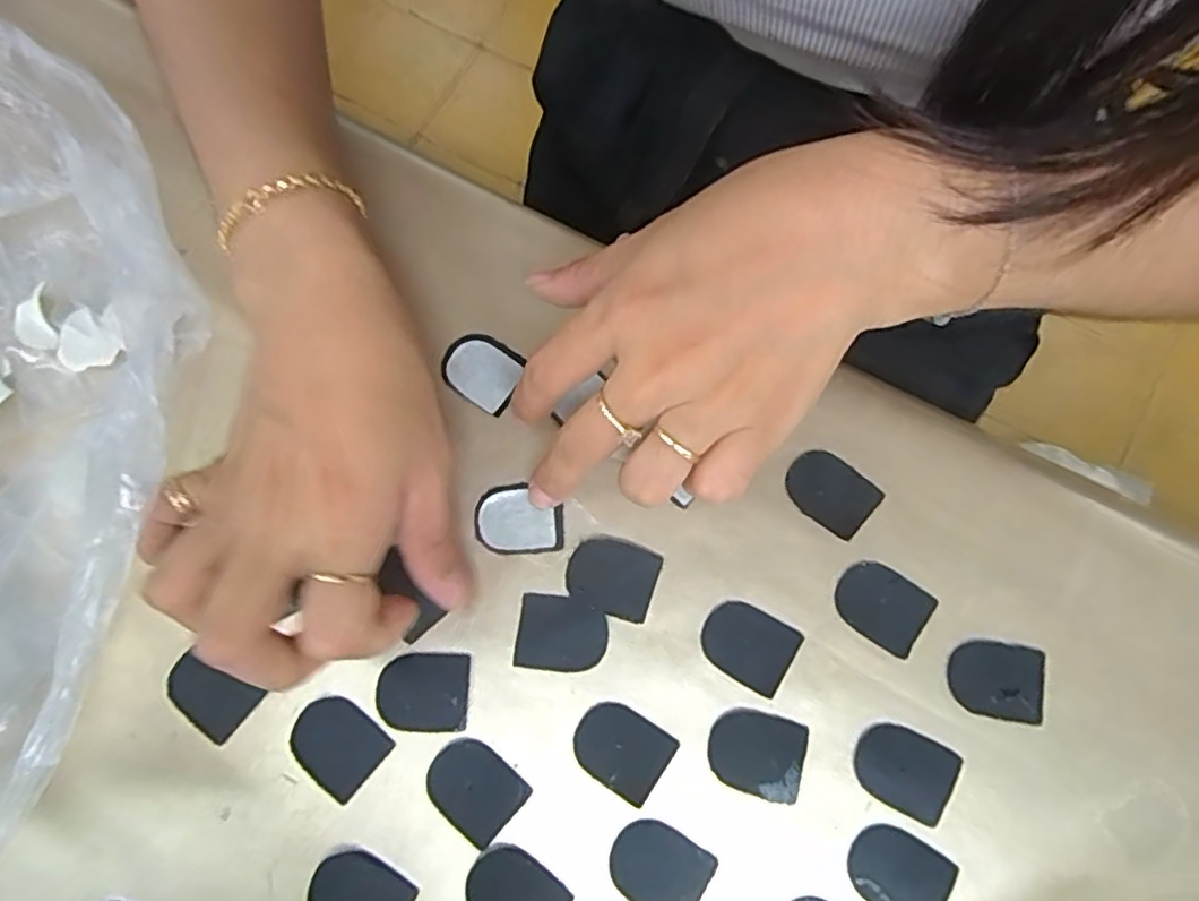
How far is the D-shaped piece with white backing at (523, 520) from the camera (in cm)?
27.5
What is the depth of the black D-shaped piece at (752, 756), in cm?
25.3
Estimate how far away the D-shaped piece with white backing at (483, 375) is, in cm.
28.8
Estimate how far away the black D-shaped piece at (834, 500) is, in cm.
27.4
